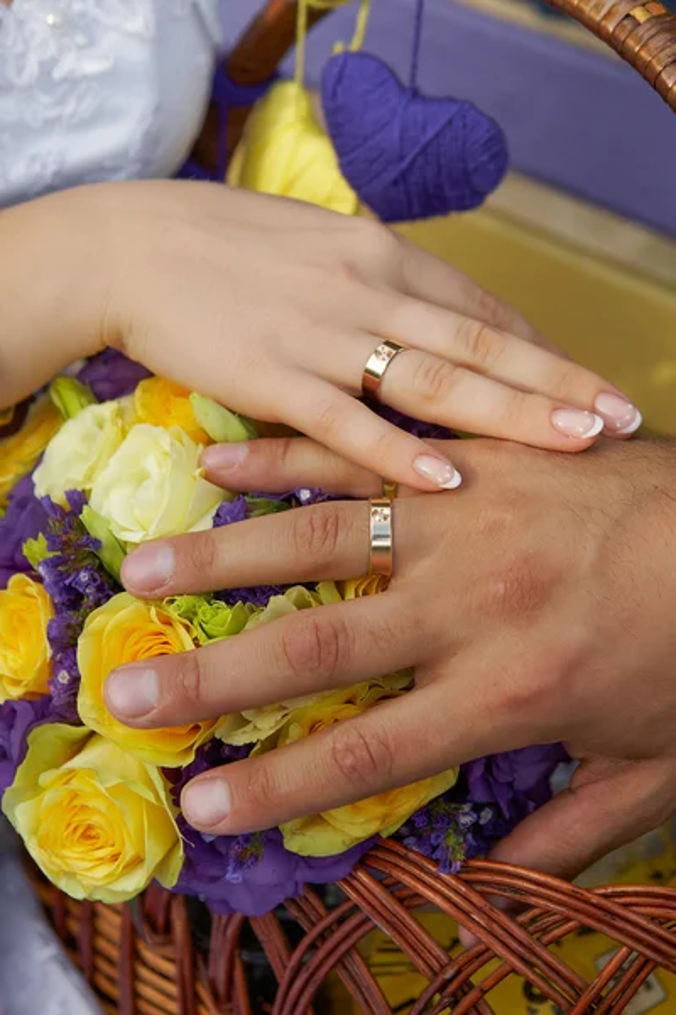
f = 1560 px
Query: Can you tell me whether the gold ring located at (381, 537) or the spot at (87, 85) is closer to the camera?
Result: The gold ring located at (381, 537) is closer to the camera.
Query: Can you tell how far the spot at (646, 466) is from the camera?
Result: Somewhere near 43.0 centimetres.
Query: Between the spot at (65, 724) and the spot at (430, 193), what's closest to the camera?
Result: The spot at (65, 724), it seems.
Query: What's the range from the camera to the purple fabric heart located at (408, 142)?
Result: Depth: 51.5 centimetres.
